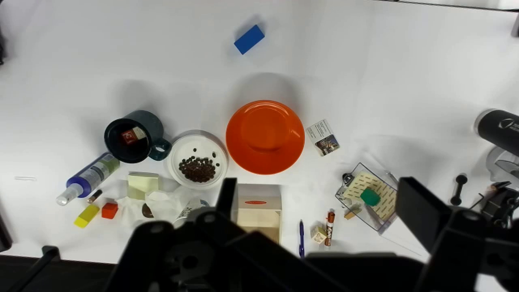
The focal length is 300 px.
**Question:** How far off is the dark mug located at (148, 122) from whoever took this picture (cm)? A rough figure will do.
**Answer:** Approx. 66 centimeters

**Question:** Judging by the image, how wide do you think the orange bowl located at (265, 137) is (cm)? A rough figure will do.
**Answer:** Approx. 18 centimeters

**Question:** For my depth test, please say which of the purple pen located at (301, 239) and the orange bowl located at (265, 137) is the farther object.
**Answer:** The purple pen

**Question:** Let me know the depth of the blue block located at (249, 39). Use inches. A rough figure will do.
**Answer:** Approx. 23 inches

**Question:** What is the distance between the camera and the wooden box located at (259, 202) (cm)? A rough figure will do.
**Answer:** Approx. 74 centimeters

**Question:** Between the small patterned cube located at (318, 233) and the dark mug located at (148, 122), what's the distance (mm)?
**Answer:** Approx. 512 millimeters

